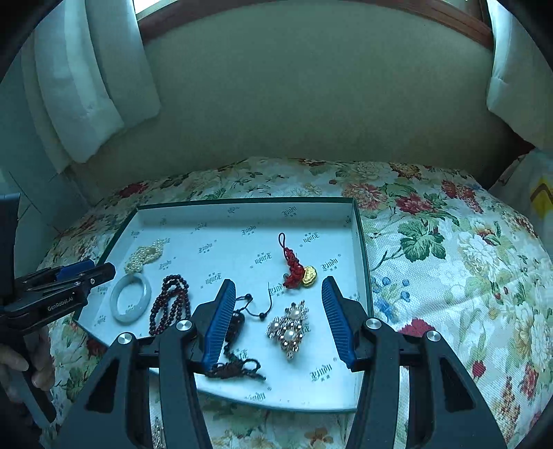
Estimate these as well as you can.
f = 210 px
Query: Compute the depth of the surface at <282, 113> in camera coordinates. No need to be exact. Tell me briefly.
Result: 39 cm from the camera.
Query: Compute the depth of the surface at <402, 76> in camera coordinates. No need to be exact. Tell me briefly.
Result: 29 cm from the camera.
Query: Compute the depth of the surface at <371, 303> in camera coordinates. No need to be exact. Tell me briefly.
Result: 14 cm from the camera.
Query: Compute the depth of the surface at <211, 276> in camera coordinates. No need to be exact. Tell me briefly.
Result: 22 cm from the camera.
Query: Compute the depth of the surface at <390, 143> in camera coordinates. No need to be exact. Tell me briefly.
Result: 41 cm from the camera.
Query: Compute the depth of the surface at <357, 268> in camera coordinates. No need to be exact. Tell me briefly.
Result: 20 cm from the camera.
